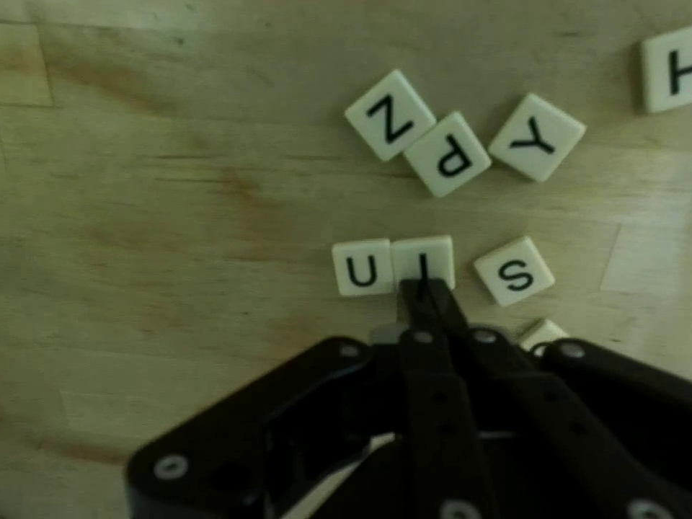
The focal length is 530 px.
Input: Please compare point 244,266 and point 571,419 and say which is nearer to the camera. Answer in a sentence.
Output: Looking at point 244,266 and point 571,419, what sits nearer the lens is point 571,419.
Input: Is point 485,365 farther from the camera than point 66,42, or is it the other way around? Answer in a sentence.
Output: Given point 485,365 and point 66,42, the farther one from the lens is point 66,42.
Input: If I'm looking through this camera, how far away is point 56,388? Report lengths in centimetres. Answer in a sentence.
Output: Along the camera's viewing axis, point 56,388 is 21.3 centimetres out.
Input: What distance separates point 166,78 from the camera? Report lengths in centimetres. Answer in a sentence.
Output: The distance from the camera to point 166,78 is 14.9 centimetres.
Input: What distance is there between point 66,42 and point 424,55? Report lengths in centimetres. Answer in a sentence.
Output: The actual distance between point 66,42 and point 424,55 is close to 10.0 centimetres.
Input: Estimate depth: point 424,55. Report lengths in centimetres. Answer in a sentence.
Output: From the lens, point 424,55 is about 14.2 centimetres away.
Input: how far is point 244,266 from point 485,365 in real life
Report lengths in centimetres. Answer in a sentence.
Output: The estimated distance from point 244,266 to point 485,365 is 9.2 centimetres.
